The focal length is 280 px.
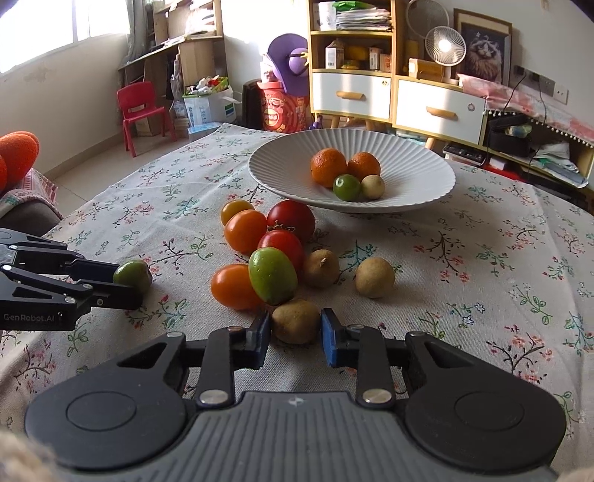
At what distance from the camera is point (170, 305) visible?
0.19 metres

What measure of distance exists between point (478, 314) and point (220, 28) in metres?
2.03

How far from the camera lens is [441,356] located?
7.4 centimetres

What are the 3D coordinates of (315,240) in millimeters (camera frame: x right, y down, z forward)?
(17, -9, 229)

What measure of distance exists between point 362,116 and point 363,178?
98.3 centimetres

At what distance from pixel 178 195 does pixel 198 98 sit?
1.40 m

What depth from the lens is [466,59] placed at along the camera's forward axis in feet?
2.69

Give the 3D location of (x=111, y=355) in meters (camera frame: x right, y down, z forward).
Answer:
(-0.126, 0.071, 0.150)

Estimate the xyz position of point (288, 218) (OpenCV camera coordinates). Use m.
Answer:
(-0.005, -0.025, 0.209)

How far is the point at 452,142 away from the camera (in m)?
0.96

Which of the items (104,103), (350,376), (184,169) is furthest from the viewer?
(104,103)

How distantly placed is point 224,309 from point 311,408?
0.14 meters

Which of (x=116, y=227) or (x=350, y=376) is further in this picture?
(x=116, y=227)

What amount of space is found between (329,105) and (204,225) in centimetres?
109.4

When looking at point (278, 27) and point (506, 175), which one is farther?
point (278, 27)

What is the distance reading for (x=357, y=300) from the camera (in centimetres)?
17.8

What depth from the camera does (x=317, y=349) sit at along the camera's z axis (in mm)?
153

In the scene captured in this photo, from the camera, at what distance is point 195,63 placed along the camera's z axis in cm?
140.5

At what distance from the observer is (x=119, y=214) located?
293 mm

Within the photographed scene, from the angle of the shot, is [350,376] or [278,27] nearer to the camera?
[350,376]

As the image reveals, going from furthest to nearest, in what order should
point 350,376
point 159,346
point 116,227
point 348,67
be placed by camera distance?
1. point 348,67
2. point 116,227
3. point 350,376
4. point 159,346

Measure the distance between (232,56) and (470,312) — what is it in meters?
1.93

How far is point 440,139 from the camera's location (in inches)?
37.37
